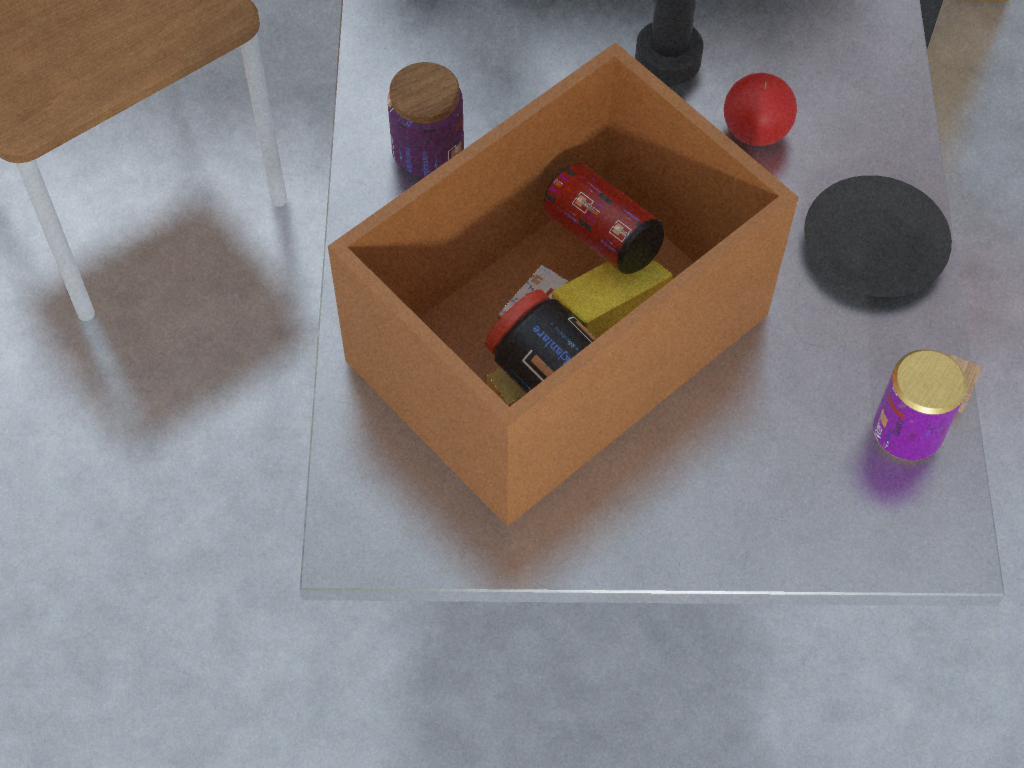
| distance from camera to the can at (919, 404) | 170 centimetres |
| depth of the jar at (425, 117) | 186 centimetres |
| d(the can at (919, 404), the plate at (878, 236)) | 29 centimetres |
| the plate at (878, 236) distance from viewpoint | 192 centimetres |
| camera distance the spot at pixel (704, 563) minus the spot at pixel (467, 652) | -83 centimetres |
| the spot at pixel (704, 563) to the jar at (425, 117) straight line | 57 centimetres |
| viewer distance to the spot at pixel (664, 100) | 174 centimetres |
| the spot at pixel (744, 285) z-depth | 175 centimetres |
